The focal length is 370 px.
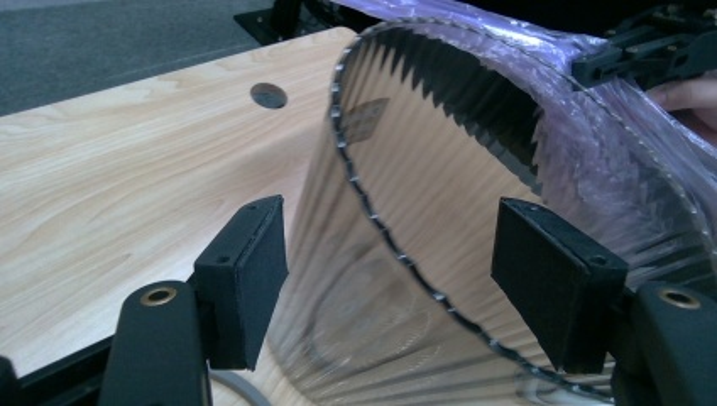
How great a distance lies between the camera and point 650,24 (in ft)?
0.95

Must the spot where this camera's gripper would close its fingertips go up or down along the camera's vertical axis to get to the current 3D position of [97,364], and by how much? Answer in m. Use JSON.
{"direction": "down", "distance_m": 0.020}

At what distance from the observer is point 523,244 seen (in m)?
0.08

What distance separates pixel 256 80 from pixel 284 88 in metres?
0.04

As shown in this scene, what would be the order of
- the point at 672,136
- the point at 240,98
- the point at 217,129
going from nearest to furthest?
the point at 672,136
the point at 217,129
the point at 240,98

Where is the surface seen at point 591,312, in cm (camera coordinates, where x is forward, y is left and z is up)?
(6.6, -4.2, -2.0)

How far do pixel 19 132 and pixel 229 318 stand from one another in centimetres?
41.3

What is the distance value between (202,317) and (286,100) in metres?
0.46

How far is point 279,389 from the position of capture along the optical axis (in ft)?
1.00

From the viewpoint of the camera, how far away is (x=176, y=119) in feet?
1.37

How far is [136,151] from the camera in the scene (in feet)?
1.24

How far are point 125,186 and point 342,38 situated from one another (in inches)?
17.00

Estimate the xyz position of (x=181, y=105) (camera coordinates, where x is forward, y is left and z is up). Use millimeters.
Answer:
(430, 208, 115)

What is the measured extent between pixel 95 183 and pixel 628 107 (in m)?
0.46

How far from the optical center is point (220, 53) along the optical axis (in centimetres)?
145.1

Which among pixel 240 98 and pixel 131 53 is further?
pixel 131 53

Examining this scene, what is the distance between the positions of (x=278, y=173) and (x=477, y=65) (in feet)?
0.86

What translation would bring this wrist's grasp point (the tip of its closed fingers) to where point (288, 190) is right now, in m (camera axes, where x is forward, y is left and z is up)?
(0.305, 0.089, 0.022)

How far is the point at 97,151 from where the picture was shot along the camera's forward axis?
14.24 inches

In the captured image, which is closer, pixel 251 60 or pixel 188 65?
pixel 251 60

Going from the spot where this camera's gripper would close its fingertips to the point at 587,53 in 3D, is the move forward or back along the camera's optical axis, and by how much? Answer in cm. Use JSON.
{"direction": "forward", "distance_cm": 14.9}

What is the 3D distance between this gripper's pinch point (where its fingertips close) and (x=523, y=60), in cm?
18.3

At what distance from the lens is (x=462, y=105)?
0.25 metres

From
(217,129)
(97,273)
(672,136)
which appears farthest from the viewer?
(217,129)

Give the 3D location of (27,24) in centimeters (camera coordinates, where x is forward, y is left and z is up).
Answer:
(119.8, 108.3, 58.6)

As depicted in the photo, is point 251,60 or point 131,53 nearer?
point 251,60

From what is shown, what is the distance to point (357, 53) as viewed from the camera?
0.580ft
